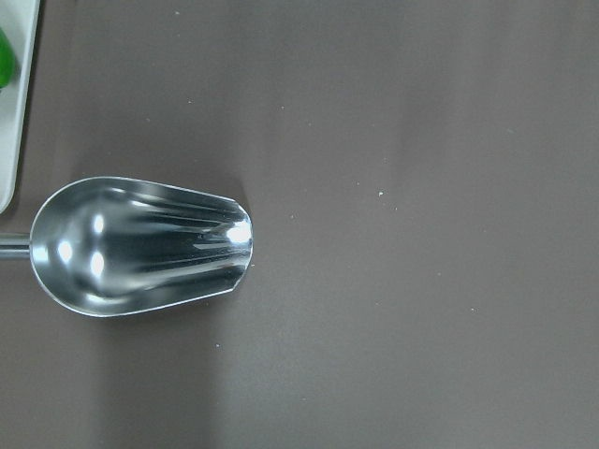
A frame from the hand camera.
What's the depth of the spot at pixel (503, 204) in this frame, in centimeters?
Close to 34.3 centimeters.
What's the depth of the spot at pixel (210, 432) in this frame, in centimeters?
Close to 35.9 centimeters.
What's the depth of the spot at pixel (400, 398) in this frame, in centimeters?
Close to 36.0 centimeters.
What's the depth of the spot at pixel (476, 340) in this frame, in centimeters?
Close to 35.6 centimeters.
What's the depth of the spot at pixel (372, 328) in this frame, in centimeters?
Close to 35.2 centimeters.
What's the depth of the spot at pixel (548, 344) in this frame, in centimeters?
Close to 35.8 centimeters.
